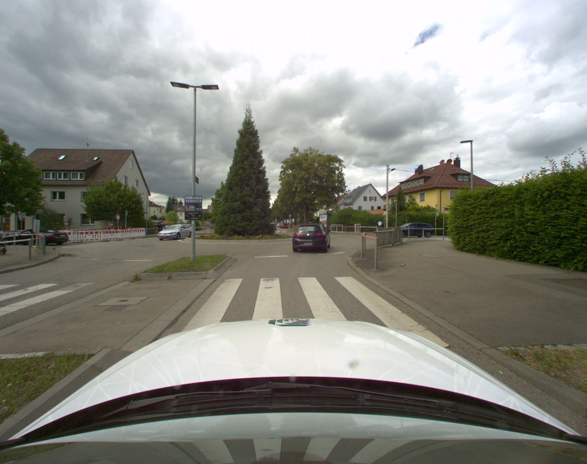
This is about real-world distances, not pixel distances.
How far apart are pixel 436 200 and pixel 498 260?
3392cm

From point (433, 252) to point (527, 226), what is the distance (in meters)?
3.51

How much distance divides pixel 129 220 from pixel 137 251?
20.2 meters

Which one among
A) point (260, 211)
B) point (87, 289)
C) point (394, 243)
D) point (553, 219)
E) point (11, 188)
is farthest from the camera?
point (11, 188)

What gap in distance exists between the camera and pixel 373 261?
8885 mm

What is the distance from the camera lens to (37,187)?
28.7 metres

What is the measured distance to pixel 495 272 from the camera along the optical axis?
6895 mm

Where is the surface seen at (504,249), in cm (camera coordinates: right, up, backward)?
(718, -56, -891)

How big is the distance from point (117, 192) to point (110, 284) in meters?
29.2

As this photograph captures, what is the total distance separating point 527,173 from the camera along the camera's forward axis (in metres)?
8.85

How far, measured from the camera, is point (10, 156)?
25.8 m

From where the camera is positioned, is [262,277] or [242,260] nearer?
[262,277]

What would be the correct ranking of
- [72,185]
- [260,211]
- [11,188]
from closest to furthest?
[260,211]
[11,188]
[72,185]

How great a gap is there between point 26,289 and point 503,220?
14.1 m

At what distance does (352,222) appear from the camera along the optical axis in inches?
1412

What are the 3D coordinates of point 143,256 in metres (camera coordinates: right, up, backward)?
(-7.39, -1.17, -12.29)

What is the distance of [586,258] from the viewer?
668 centimetres

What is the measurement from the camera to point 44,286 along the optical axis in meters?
6.40

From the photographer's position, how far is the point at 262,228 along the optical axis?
75.3 ft

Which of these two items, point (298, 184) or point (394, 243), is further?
point (298, 184)

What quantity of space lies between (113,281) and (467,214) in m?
12.9

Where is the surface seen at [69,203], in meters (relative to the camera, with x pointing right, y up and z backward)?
(-29.76, 3.75, -32.65)

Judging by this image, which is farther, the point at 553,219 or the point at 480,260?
the point at 480,260
